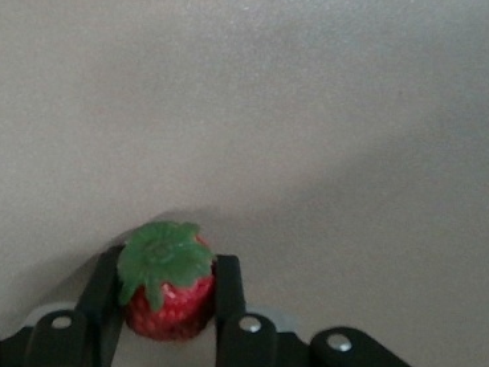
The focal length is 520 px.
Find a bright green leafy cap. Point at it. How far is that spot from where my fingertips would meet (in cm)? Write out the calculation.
Where the fingertips would meet: pixel (168, 304), depth ≈ 16.4 cm
Bright green leafy cap: pixel (162, 251), depth ≈ 14.2 cm
Ahead = object depth - fingertip depth = 14.2 - 16.4 = -2.2 cm
Right of the fingertips ≈ 0.0 cm
Down from the fingertips ≈ -2.3 cm
Distance = sqrt(ahead^2 + right^2 + down^2) = sqrt((-2.2)^2 + 0.0^2 + (-2.3)^2) = 3.2 cm
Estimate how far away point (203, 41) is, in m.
0.16
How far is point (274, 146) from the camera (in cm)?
16.6
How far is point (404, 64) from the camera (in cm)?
17.3
